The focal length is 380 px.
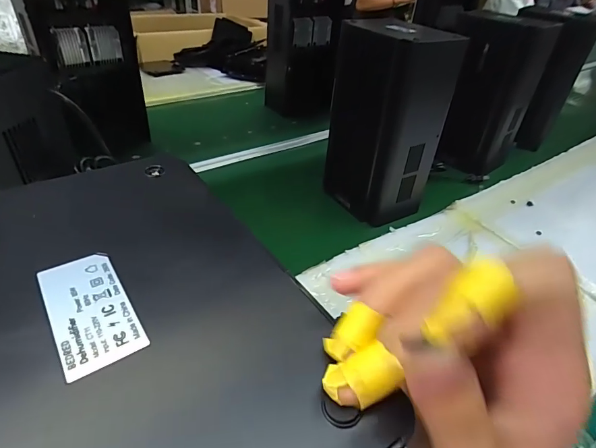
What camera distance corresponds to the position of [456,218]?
79.4 cm

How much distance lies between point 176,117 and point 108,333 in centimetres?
108.3

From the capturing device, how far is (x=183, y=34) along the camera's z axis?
58.16 inches

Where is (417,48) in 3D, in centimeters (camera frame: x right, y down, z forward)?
(17.9, -26.2, 56.8)

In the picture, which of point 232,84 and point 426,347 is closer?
point 426,347

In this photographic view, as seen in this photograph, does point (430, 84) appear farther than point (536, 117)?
No

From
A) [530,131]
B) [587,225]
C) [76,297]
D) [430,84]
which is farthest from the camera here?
[530,131]

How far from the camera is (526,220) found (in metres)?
1.161

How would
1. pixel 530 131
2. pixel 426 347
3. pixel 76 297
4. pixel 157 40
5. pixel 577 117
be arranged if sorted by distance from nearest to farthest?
pixel 426 347
pixel 76 297
pixel 530 131
pixel 577 117
pixel 157 40

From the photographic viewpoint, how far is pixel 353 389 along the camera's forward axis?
4.31 inches

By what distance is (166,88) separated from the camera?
4.198 feet

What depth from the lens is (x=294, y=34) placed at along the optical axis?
3.518 feet

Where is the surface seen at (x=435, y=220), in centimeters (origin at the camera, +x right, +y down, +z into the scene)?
(28.6, -0.8, 78.6)

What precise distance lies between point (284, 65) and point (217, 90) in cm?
30.5

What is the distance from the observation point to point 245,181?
94.9 centimetres

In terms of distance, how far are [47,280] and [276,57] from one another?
111.5 centimetres

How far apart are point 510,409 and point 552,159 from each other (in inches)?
47.30

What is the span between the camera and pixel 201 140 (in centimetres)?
101.9

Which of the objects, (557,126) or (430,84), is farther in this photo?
(557,126)

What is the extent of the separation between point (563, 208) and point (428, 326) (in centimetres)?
121.7

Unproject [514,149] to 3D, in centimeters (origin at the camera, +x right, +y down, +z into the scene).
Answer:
(66.6, -23.0, 116.8)

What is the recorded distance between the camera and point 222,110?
3.894ft

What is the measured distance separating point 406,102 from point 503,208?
42.2cm
